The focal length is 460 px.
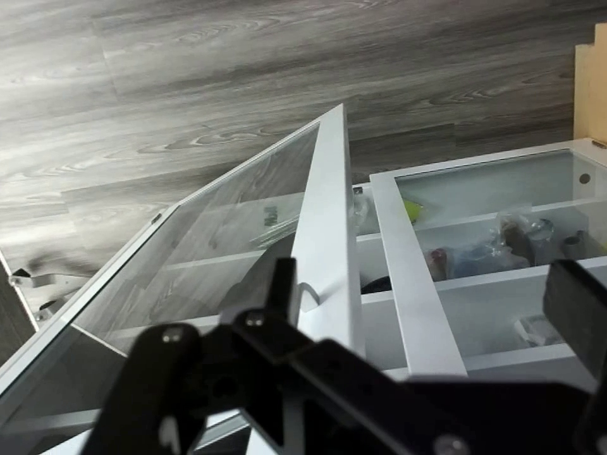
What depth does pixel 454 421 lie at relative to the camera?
7.3cm

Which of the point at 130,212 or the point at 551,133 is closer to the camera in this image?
the point at 551,133

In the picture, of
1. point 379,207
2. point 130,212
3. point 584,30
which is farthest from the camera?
point 130,212

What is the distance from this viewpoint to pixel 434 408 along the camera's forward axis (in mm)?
76

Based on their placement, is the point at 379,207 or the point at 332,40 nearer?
the point at 379,207

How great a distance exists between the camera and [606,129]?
1173 millimetres

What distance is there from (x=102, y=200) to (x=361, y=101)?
889 millimetres

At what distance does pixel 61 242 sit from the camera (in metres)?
1.618

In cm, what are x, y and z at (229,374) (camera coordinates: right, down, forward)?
(-1.8, 3.6, 11.4)

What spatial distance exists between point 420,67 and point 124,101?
876mm

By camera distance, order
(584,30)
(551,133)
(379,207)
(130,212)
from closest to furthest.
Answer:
1. (379,207)
2. (584,30)
3. (551,133)
4. (130,212)

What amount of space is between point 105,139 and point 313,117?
64.3cm

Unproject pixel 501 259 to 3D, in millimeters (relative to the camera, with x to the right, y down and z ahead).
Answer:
(421, 68, 957)

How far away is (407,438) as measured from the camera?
0.229 feet

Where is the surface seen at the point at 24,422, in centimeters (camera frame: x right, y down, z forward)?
(-39.5, 27.8, 68.9)

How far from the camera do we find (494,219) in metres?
1.001

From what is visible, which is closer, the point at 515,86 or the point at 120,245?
the point at 515,86

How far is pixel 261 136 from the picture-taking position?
143.5cm

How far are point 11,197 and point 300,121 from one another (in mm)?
967

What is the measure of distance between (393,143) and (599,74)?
57.2 cm

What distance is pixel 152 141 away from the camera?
1461 mm

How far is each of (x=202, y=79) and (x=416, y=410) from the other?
1416mm

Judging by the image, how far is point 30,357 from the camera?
0.780 metres
